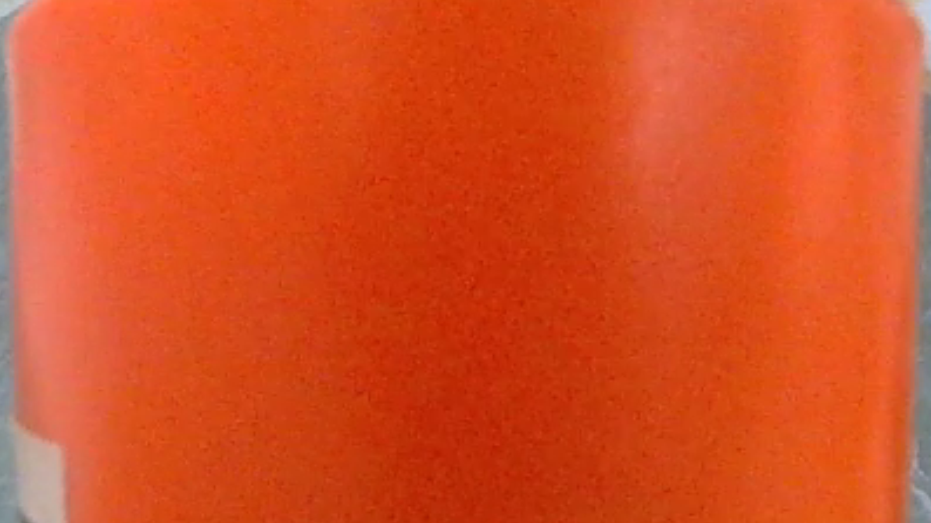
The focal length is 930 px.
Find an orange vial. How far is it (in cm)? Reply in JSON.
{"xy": [467, 73], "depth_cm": 4.6}
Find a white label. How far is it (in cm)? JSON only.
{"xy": [38, 460], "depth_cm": 5.7}
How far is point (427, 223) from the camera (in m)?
0.046
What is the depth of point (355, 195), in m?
0.047
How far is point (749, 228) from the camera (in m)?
0.049
